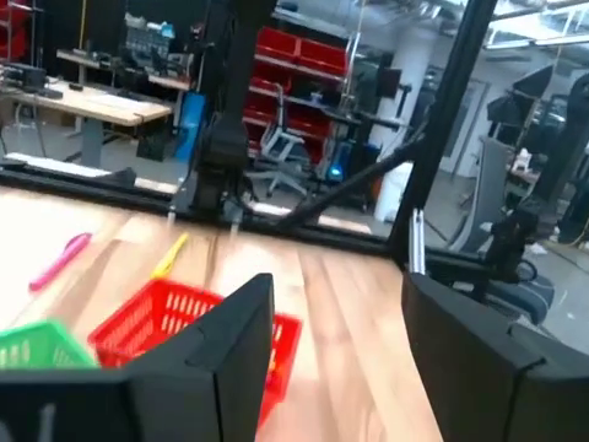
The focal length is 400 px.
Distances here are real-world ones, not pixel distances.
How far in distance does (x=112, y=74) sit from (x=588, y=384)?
397.9 cm

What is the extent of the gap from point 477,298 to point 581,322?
8.727ft

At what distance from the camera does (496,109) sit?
4603mm

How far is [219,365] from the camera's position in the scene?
0.198ft

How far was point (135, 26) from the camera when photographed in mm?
3979

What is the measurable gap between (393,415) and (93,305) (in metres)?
0.325

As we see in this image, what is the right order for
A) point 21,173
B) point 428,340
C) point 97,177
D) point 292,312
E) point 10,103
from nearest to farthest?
point 428,340 < point 292,312 < point 21,173 < point 97,177 < point 10,103

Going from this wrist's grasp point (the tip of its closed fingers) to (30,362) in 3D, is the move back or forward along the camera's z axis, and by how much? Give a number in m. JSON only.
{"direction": "forward", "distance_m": 0.182}

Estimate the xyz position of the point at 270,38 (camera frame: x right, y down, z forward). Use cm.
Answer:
(-25.2, -194.3, 425.1)

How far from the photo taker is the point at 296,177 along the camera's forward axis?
157.17 inches

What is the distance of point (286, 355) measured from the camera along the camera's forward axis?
14.17 inches

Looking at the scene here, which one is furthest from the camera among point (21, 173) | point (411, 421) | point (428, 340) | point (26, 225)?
point (21, 173)

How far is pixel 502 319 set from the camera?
75 millimetres

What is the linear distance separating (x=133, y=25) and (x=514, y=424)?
15.313 feet

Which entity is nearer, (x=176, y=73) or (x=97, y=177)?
(x=97, y=177)

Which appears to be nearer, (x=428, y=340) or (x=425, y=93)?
(x=428, y=340)

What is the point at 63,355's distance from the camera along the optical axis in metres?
0.288

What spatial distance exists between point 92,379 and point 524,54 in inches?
212.47

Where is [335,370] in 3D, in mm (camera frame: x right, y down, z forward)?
(44, 157, 416)

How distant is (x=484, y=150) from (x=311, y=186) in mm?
2662

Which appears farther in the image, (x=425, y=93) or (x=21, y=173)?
(x=425, y=93)

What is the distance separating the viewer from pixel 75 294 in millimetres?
430

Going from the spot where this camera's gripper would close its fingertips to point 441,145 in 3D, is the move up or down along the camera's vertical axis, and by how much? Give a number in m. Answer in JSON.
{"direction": "up", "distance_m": 0.152}

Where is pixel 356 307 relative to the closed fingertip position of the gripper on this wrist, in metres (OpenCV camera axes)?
(0.074, 0.101, 0.443)

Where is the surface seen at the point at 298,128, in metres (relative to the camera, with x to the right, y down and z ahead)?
(0.050, -1.007, 4.341)

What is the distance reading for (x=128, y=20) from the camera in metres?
3.926

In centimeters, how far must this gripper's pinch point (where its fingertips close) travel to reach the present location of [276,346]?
29.9
